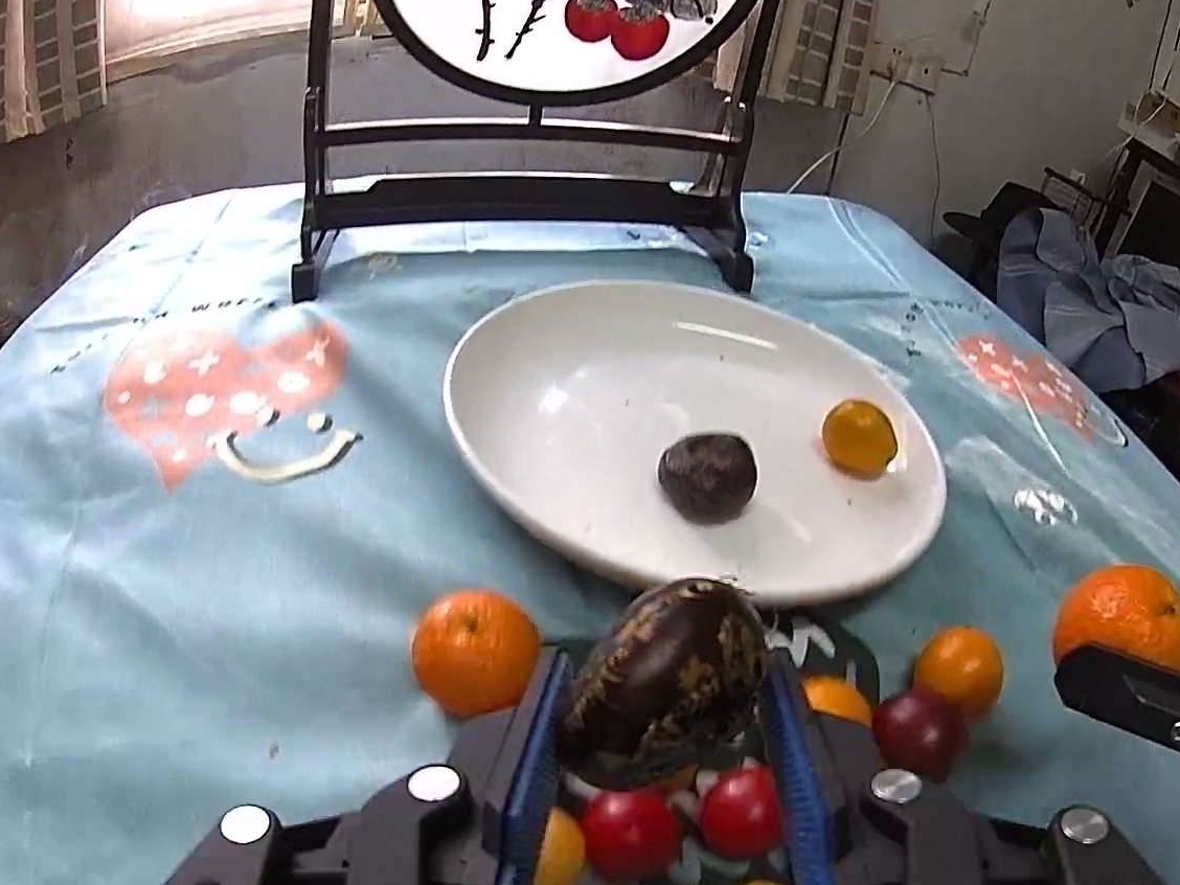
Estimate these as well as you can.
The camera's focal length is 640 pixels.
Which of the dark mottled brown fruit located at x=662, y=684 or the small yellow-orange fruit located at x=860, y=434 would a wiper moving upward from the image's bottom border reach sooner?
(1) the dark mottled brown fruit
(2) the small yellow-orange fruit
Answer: 1
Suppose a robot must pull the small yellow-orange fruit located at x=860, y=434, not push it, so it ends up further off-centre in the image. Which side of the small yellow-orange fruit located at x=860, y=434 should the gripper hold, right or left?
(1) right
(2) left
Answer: 1
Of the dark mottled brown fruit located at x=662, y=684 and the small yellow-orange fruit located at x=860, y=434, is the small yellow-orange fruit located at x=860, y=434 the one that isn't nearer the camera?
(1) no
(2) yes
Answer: 2
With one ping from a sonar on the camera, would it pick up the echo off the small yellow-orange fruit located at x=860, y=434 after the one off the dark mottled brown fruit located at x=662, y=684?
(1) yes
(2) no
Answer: 1
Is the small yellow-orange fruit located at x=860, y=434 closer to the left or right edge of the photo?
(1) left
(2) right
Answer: 2
